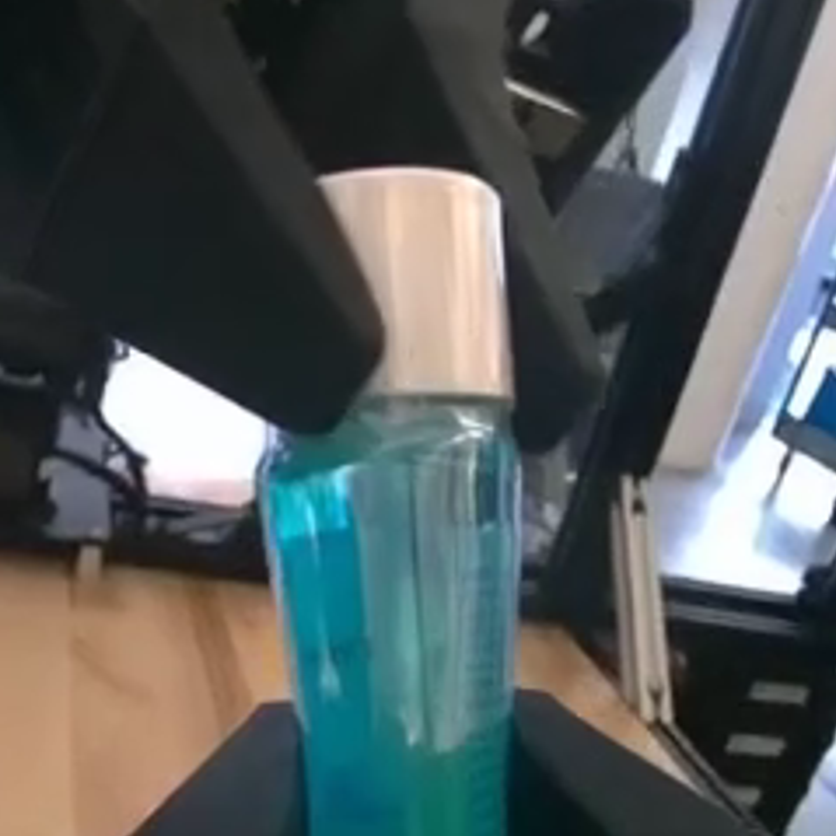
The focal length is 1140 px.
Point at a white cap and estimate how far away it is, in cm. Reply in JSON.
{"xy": [418, 215], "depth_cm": 9.5}
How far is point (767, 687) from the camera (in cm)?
78.3
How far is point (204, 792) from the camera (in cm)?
8.3
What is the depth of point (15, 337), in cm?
59.2
